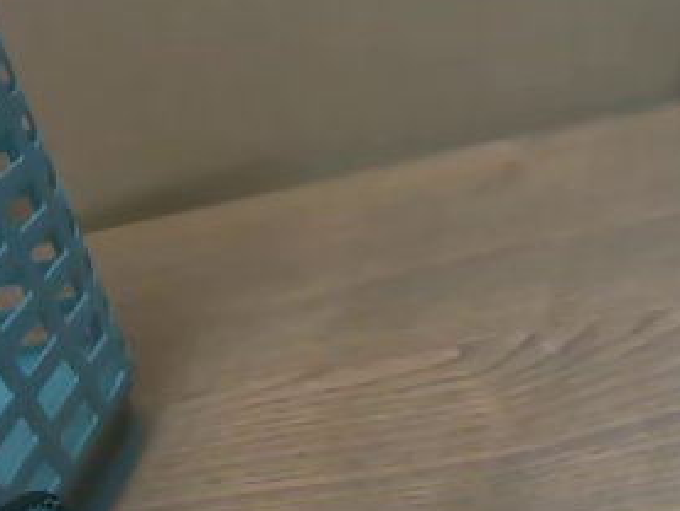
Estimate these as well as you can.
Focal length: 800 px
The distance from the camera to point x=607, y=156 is 53 centimeters.
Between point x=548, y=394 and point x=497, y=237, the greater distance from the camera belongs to point x=497, y=237.
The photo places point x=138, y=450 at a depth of 43 centimeters.
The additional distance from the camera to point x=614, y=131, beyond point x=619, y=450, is 25 centimeters.
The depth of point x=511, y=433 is 34 centimeters.
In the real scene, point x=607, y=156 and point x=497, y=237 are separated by 11 centimeters, point to point.
